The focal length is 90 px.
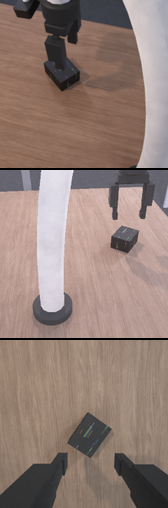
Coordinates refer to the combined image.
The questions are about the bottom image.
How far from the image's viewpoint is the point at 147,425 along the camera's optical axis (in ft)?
0.776

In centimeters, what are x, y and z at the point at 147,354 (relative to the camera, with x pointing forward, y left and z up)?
(21.5, -15.0, 16.4)

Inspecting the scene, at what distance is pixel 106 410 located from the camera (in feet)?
0.756

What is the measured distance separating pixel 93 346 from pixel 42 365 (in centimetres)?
12.5

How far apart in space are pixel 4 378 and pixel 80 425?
0.673 feet

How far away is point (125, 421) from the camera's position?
0.234m

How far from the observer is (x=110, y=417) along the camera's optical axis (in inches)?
9.16

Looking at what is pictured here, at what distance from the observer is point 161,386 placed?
225 millimetres

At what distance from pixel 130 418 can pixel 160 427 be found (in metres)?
0.086

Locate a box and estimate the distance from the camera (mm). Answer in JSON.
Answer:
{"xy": [89, 435], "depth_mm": 193}

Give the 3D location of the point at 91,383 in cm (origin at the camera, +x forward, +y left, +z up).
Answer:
(22.2, -2.0, 9.6)

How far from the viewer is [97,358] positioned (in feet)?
0.706

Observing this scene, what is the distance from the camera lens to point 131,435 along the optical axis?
239 millimetres

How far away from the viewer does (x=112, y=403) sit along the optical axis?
0.228 m
